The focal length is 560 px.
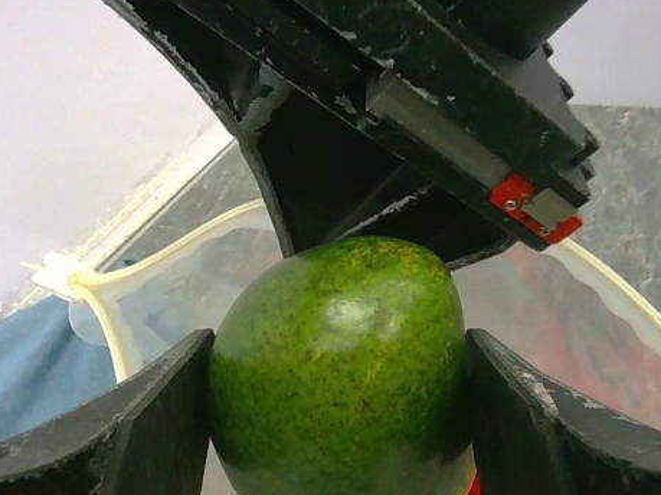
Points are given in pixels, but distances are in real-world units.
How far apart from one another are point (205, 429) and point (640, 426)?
3.46 inches

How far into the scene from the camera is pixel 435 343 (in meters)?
0.114

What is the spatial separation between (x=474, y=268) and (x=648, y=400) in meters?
0.172

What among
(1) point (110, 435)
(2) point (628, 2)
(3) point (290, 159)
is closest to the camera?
(1) point (110, 435)

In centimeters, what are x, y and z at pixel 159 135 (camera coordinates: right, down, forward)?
(-22.0, -14.3, 73.4)

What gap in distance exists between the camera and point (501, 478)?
0.354 feet

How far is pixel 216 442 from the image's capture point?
125 mm

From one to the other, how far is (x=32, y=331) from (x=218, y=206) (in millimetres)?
243

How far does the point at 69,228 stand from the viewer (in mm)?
657

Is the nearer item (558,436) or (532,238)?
(558,436)

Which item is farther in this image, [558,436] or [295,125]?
[295,125]

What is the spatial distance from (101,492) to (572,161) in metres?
0.093

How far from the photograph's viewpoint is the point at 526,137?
0.091m

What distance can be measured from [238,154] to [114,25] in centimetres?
20.4

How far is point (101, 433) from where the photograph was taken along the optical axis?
0.266ft

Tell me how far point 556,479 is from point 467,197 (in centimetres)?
5.1

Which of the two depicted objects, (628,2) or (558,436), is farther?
(628,2)

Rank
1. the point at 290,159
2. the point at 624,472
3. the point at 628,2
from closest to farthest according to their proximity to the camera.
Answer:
the point at 624,472, the point at 290,159, the point at 628,2

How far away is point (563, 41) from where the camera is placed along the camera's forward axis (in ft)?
1.969

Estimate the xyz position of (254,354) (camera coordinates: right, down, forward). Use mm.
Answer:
(-15, 22, 113)

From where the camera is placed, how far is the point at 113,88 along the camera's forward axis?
2.213 ft

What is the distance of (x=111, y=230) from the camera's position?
68.5 cm

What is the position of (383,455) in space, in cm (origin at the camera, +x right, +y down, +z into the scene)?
(1.0, 4.1, 10.8)
